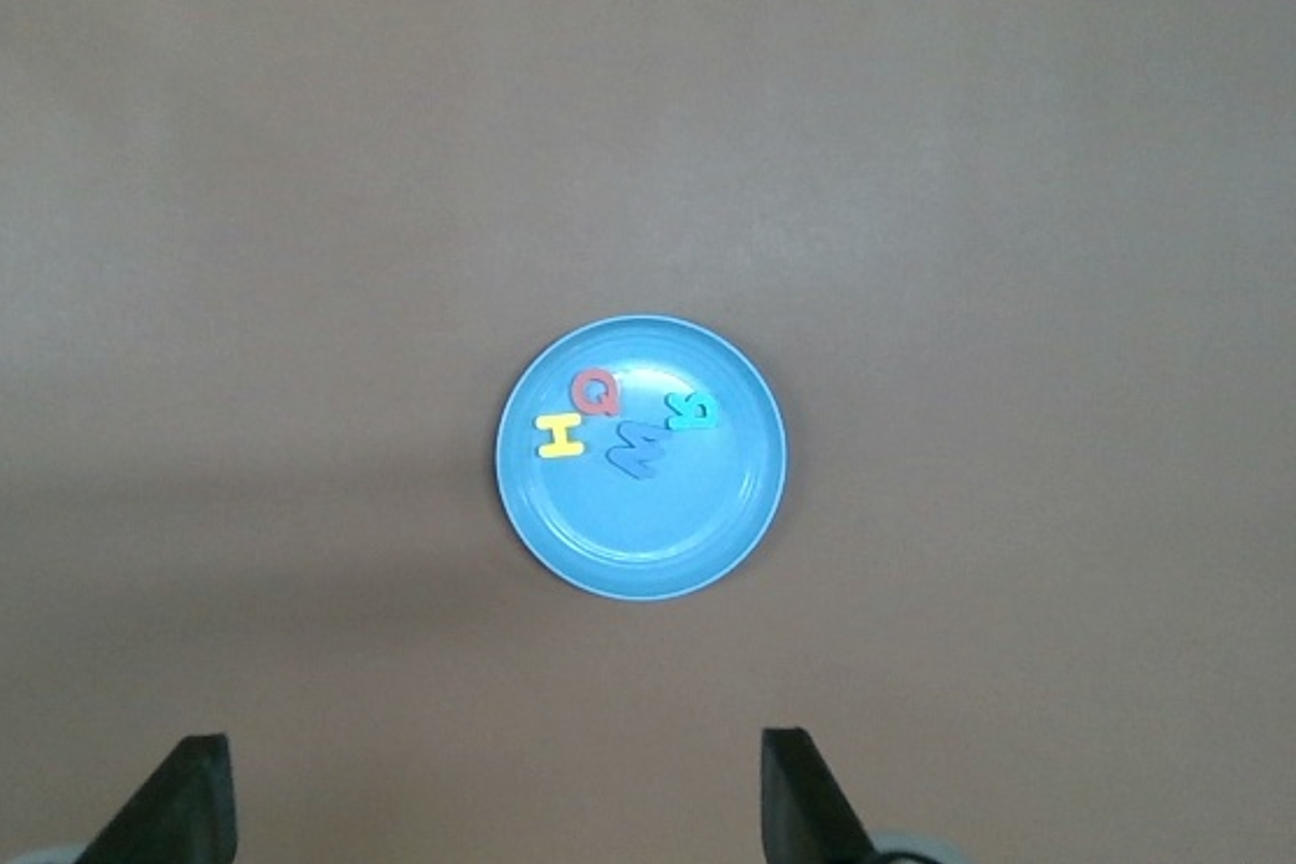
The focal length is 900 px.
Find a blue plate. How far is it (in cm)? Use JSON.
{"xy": [642, 433], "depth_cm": 62.6}
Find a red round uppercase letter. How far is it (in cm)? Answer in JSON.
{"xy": [607, 405], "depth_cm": 62.5}
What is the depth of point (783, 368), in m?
0.625
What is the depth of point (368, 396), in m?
0.638
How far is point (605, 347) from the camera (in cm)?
61.9
